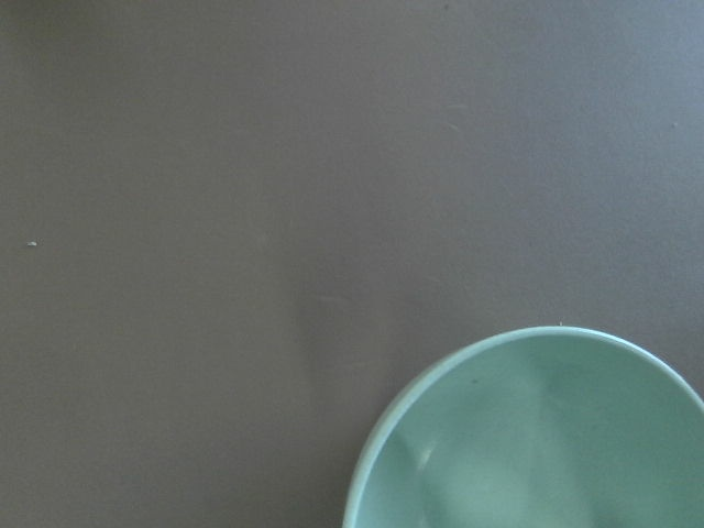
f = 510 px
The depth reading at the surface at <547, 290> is 22.6 centimetres.
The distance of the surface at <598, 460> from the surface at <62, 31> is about 27.3 centimetres.
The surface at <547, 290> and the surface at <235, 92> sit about 15.8 centimetres from each other.
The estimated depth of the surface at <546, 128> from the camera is 23.3 centimetres.
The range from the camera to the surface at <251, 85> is 21.1 centimetres.
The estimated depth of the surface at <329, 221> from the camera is 21.2 centimetres.
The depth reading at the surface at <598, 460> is 20.5 centimetres.
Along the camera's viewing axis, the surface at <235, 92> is 21.0 centimetres out.
